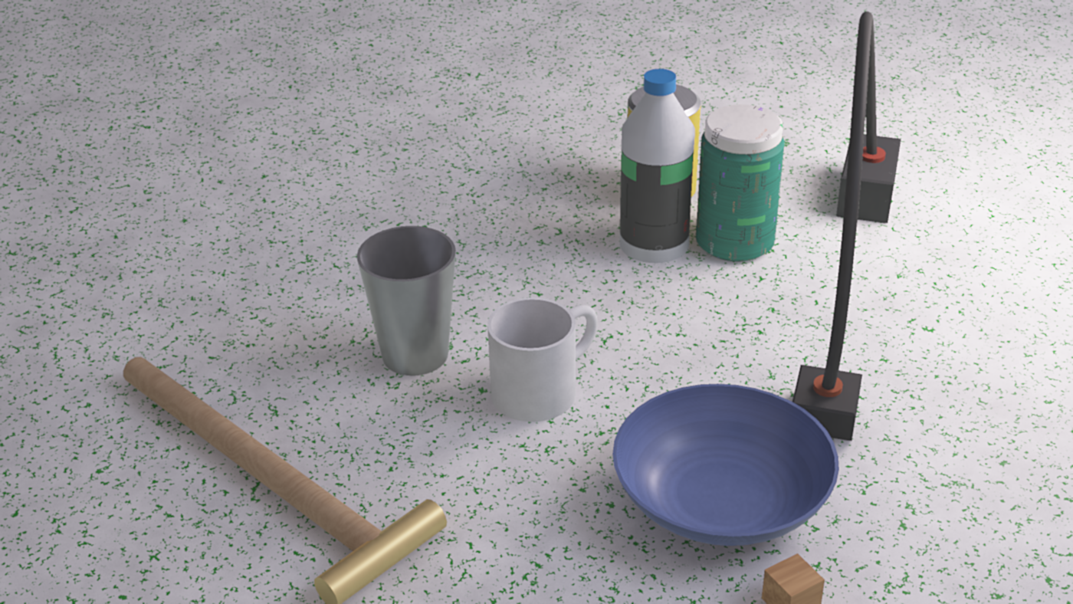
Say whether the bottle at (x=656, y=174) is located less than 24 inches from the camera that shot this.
No
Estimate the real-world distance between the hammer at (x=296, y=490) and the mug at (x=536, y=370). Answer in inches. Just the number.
8.6
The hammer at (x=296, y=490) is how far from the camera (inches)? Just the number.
44.3
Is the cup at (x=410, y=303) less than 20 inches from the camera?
No
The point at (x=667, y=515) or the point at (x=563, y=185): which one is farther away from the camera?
point at (x=563, y=185)
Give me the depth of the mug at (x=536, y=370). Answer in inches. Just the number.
46.7
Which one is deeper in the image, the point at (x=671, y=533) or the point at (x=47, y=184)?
point at (x=47, y=184)
